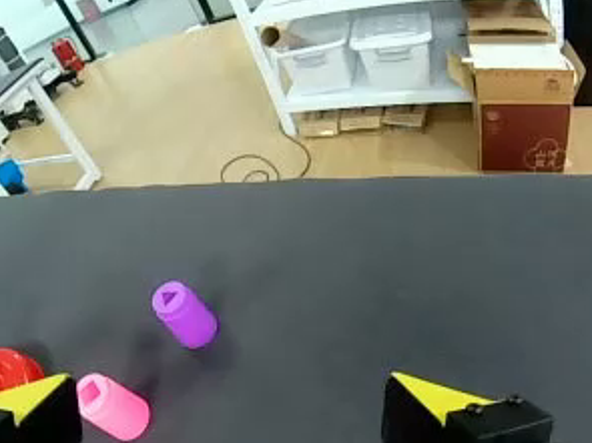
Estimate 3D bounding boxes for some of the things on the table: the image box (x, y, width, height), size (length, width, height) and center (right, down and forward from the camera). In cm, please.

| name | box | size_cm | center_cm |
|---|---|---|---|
| purple cylinder | [153, 281, 66, 68] | [3.2, 2.9, 5.2] | [-8.4, 7.7, 32.6] |

